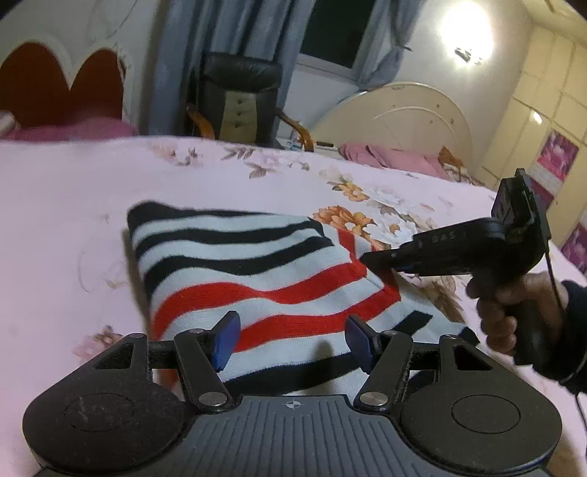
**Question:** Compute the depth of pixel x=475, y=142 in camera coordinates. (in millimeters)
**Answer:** It's about 2269 mm away.

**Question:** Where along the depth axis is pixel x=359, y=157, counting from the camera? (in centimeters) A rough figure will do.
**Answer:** About 176 cm.

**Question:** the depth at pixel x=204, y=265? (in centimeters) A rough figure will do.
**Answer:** I'd say 19 cm.

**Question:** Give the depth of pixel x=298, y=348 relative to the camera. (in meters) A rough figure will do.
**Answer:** The camera is 0.16 m from pixel x=298, y=348.

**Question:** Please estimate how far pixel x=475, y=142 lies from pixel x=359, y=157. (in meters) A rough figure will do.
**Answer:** approx 1.64 m

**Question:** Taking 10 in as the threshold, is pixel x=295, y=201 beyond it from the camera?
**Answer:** yes

